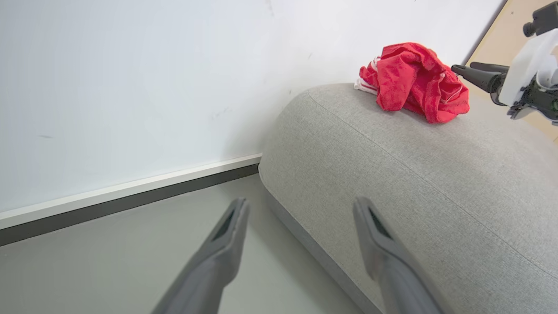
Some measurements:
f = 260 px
Query: Give an estimate of the overall length of the clothing @ column 411, row 81.
a. 195 mm
b. 355 mm
Result: a.
Query: I want the one farther from the camera, the clothing @ column 411, row 81 or the grey seat.
a. the clothing
b. the grey seat
Result: a.
Query: Checking: how far is the grey seat @ column 462, row 179 from the clothing @ column 411, row 81?
a. 185 mm
b. 312 mm
Result: a.
